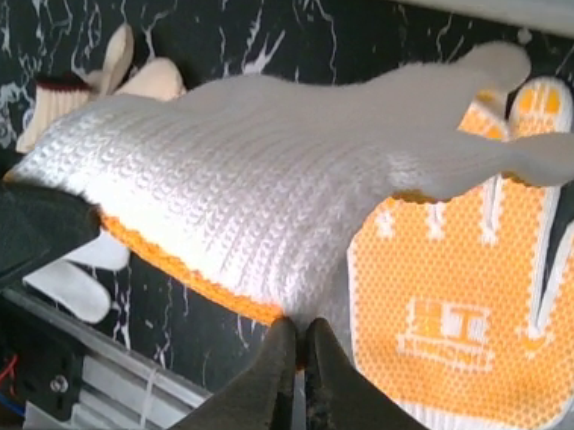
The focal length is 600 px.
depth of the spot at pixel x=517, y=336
28.3 cm.
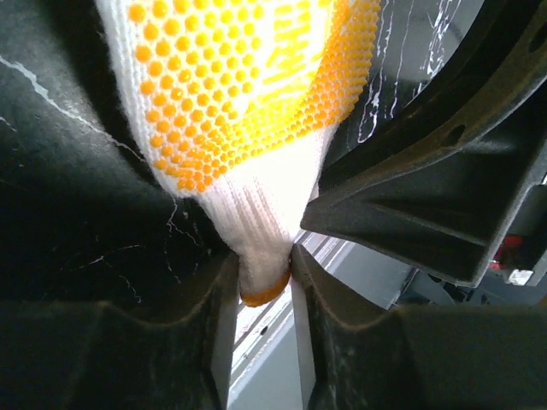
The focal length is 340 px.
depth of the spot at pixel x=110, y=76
7.8 cm.
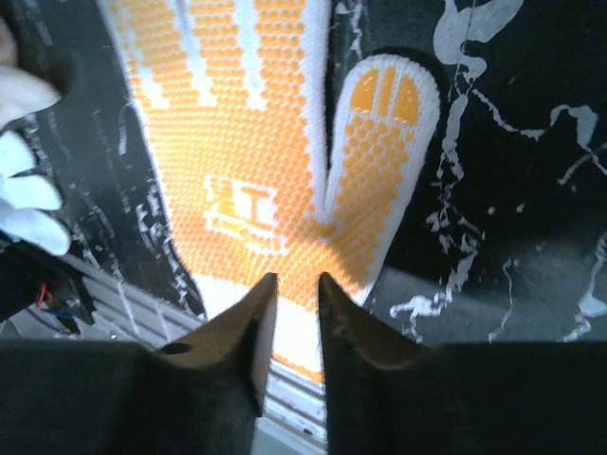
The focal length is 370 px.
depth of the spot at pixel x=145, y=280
28.0 cm.
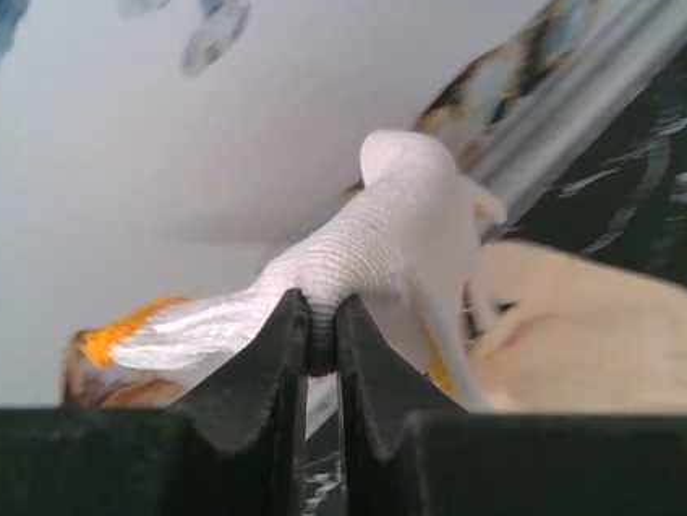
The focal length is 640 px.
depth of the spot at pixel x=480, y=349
29.5 cm.
